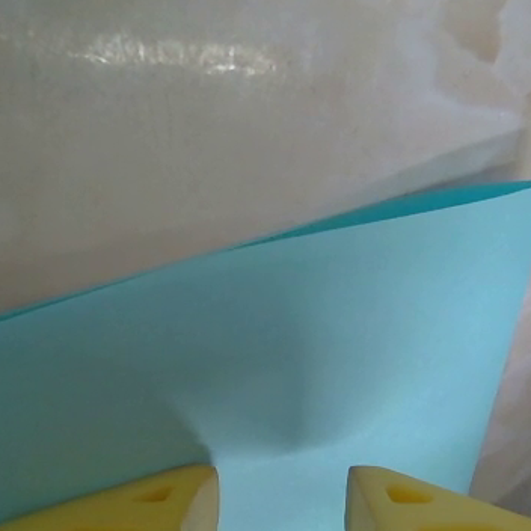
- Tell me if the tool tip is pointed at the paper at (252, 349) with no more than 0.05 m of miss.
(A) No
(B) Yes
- B
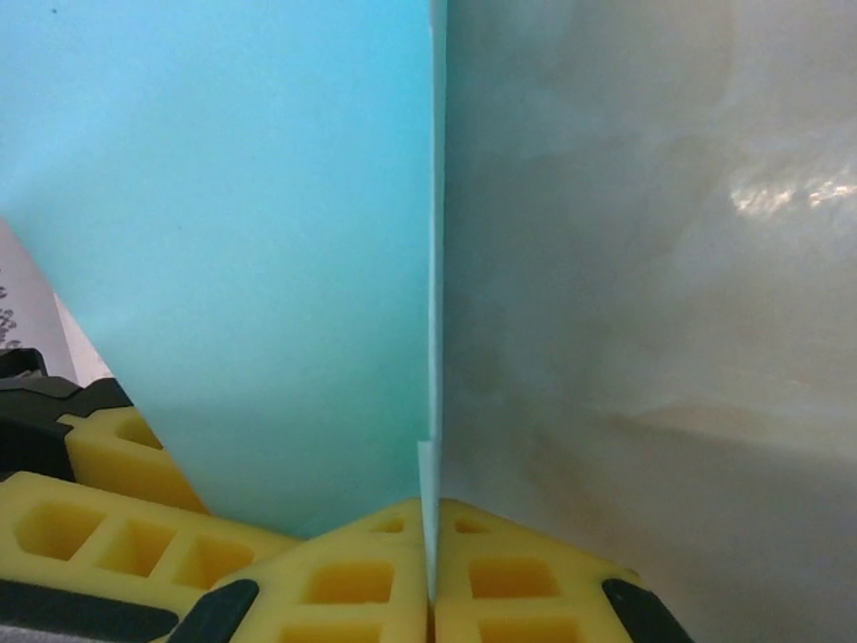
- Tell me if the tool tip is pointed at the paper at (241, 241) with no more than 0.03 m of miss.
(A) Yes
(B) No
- B
